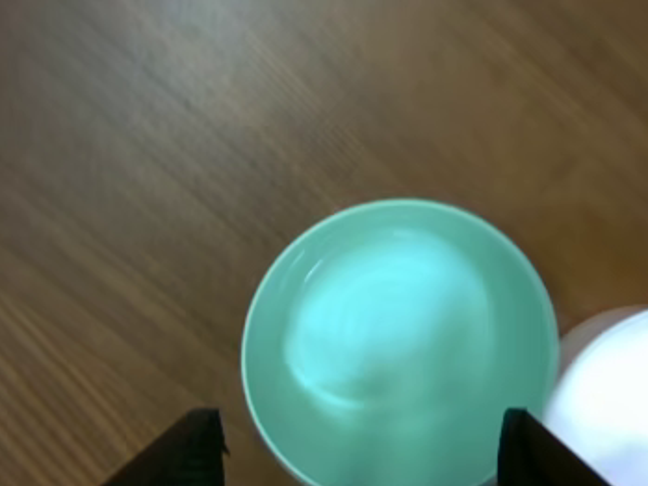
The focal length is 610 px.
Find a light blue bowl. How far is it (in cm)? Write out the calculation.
Position in the image: (403, 331)
Edge pixels: (305, 483), (485, 224)
Size in pixels = √((485 − 305)² + (483 − 224)²) = 315 px
True size ≈ 13.9 cm
Distance = focal length × true size ÷ size in pixels = 610 × 13.9 ÷ 315 = 26.9 cm
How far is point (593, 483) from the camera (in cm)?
6.9
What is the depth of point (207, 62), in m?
0.260
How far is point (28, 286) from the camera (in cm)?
26.3
